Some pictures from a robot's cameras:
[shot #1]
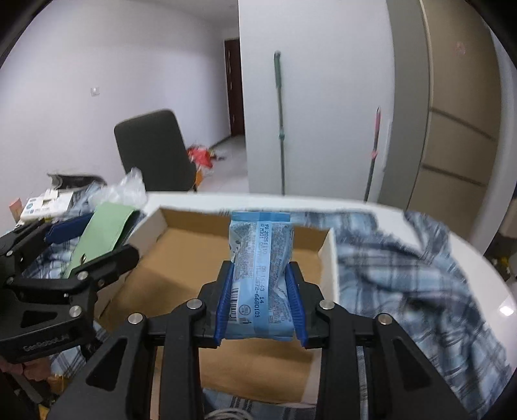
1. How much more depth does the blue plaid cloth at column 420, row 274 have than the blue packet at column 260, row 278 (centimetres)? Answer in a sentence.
The blue plaid cloth at column 420, row 274 sits deeper in the scene than the blue packet at column 260, row 278, by 5.4 centimetres.
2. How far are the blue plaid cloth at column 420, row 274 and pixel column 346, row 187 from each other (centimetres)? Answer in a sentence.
The blue plaid cloth at column 420, row 274 and pixel column 346, row 187 are 120.2 centimetres apart.
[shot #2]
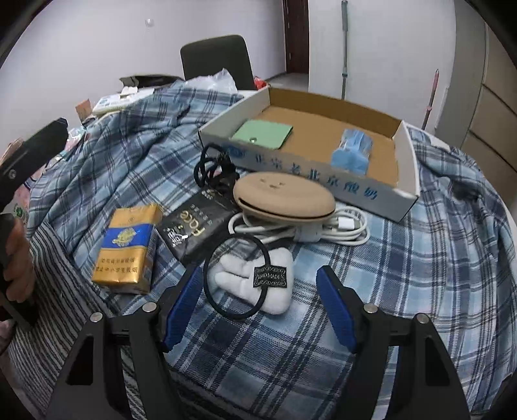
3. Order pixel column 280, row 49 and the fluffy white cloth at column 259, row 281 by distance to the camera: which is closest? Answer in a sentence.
In this photo, of pixel column 280, row 49 and the fluffy white cloth at column 259, row 281, the one closer to the camera is the fluffy white cloth at column 259, row 281.
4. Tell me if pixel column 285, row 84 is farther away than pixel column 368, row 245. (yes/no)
Yes
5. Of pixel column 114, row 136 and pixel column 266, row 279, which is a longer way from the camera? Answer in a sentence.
Between pixel column 114, row 136 and pixel column 266, row 279, the object deeper in the scene is pixel column 114, row 136.
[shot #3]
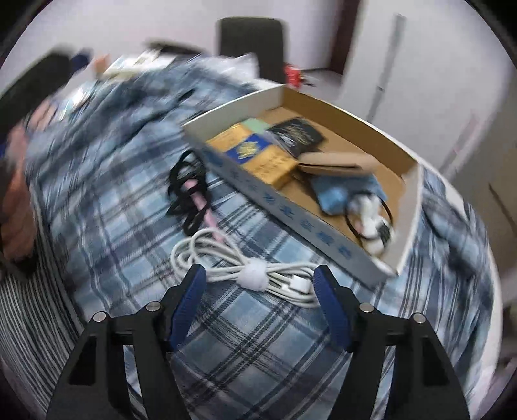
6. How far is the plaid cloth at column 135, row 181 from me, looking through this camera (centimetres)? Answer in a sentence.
The plaid cloth at column 135, row 181 is at a depth of 19.2 centimetres.
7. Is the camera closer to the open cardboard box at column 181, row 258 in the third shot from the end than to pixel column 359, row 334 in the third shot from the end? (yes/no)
No
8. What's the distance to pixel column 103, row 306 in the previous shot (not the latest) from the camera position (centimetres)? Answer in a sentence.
The estimated depth of pixel column 103, row 306 in the previous shot (not the latest) from the camera is 11.2 centimetres.
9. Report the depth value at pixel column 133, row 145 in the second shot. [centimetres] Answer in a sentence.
Along the camera's viewing axis, pixel column 133, row 145 in the second shot is 26.0 centimetres out.
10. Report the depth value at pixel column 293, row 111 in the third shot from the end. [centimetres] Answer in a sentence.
The camera sees pixel column 293, row 111 in the third shot from the end at a depth of 107.2 centimetres.
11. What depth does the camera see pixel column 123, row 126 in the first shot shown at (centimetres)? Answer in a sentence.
The distance between the lens and pixel column 123, row 126 in the first shot shown is 73.4 centimetres.
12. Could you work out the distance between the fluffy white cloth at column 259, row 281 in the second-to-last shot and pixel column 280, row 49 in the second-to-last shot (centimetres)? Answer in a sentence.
From the fluffy white cloth at column 259, row 281 in the second-to-last shot to pixel column 280, row 49 in the second-to-last shot it is 409.1 centimetres.
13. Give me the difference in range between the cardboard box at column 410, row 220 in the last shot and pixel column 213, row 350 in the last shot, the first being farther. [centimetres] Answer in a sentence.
Depth-wise, the cardboard box at column 410, row 220 in the last shot exceeds pixel column 213, row 350 in the last shot by 3.4 centimetres.
